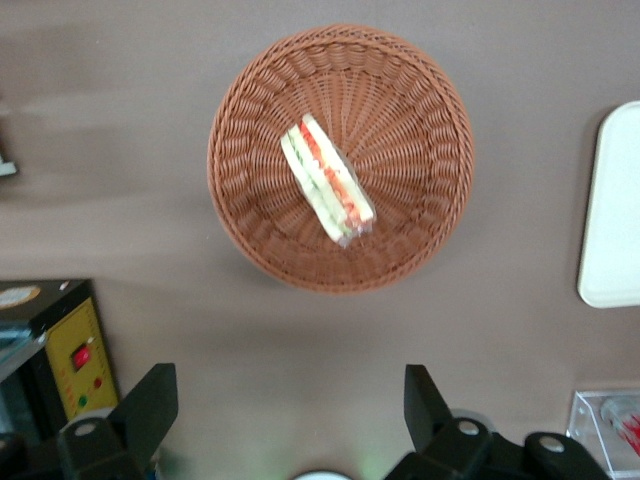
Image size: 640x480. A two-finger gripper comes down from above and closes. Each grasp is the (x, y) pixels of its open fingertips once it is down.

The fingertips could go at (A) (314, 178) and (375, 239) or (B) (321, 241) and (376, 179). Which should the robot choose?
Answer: B

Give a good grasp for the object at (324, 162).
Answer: [[304, 221], [369, 172]]

